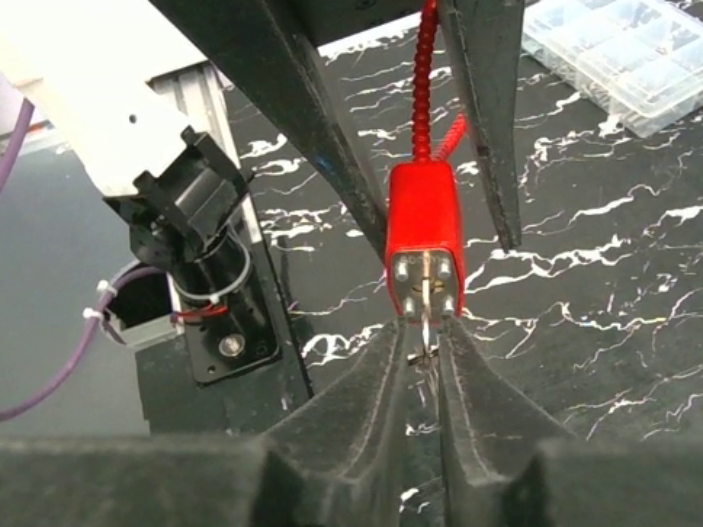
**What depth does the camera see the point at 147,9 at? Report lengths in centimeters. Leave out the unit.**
70.2

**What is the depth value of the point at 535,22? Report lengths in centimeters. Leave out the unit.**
65.2

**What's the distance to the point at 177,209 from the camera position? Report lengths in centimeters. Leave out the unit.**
43.5

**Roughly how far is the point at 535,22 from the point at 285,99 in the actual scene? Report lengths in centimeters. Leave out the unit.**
58.8

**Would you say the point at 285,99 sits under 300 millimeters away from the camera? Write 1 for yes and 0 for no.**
1

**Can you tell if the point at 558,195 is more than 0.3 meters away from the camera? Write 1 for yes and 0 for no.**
1

